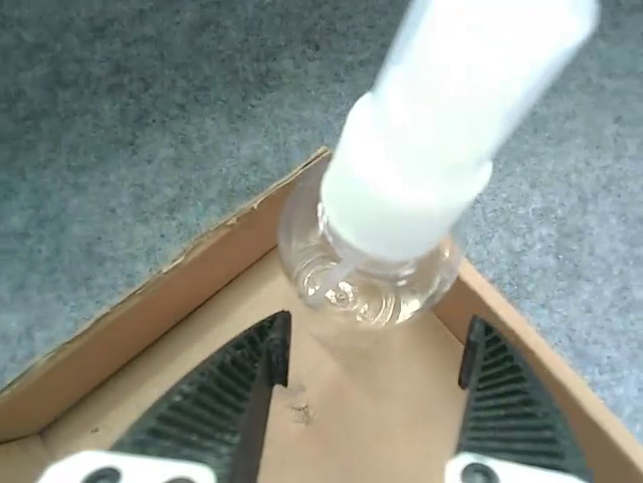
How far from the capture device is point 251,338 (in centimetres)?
11.1

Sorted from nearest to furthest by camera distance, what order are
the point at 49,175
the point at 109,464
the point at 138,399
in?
the point at 109,464
the point at 138,399
the point at 49,175

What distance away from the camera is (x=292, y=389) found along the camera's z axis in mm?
169

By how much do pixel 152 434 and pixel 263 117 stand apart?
0.148 m

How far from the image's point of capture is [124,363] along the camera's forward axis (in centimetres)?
16.6

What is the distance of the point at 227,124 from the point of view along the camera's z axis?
0.199 m

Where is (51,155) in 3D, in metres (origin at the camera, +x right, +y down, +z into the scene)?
(-0.118, -0.036, 0.191)

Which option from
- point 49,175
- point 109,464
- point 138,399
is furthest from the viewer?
point 49,175

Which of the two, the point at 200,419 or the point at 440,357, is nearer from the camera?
the point at 200,419

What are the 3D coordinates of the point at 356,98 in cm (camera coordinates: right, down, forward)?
(1.0, -6.5, 20.6)

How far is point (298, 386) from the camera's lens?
6.68 inches

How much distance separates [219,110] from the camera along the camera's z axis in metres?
0.201

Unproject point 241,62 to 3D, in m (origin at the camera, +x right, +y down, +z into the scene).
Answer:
(-0.042, -0.082, 0.207)

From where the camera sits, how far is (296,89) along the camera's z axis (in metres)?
0.205

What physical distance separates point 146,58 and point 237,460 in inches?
7.29

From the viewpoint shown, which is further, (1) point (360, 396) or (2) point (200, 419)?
(1) point (360, 396)

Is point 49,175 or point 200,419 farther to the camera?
point 49,175

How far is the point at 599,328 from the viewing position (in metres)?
0.183

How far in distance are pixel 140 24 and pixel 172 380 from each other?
160 millimetres

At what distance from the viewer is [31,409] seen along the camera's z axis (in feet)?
0.461

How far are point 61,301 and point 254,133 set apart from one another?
10.2 centimetres

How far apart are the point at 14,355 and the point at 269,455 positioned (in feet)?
0.336

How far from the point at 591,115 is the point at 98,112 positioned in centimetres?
22.1
